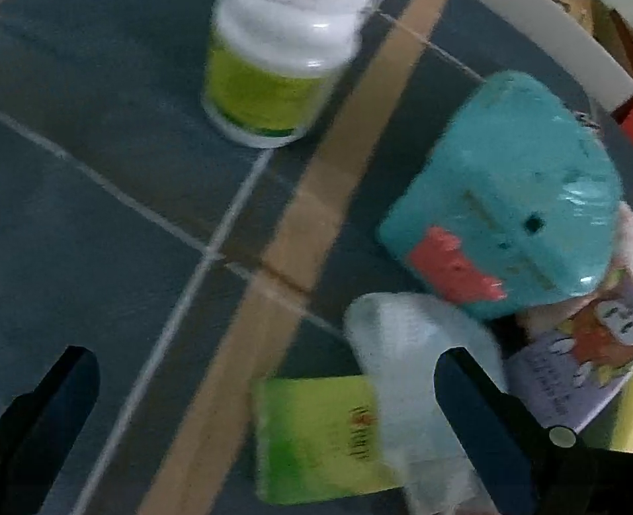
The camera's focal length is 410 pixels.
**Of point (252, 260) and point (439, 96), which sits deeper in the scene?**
Point (439, 96) sits farther back.

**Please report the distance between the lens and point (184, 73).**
186 millimeters or so.

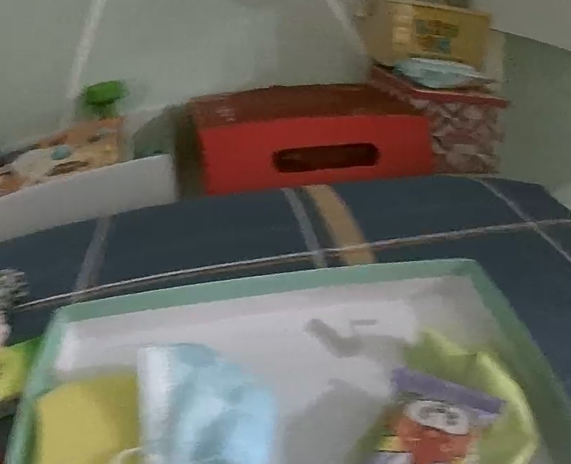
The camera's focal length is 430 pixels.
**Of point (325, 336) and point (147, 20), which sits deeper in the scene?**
Point (147, 20) sits farther back.

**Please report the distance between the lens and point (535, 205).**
447 millimeters or so.

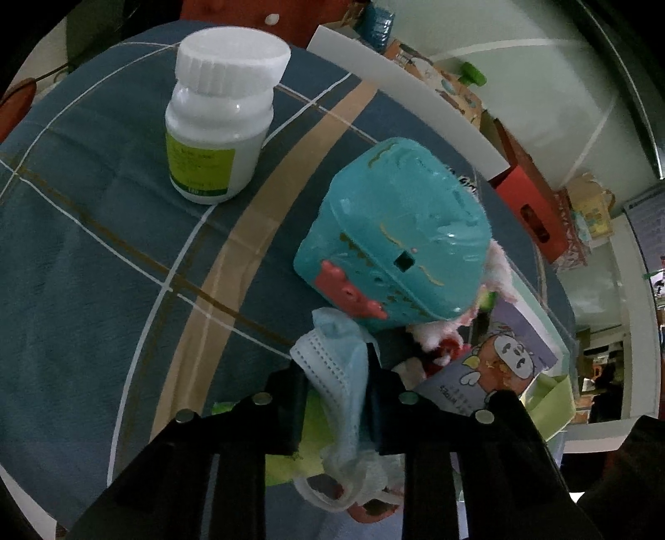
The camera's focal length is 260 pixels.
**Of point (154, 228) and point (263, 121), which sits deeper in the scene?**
Point (154, 228) sits farther back.

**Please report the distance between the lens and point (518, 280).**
236 millimeters or so.

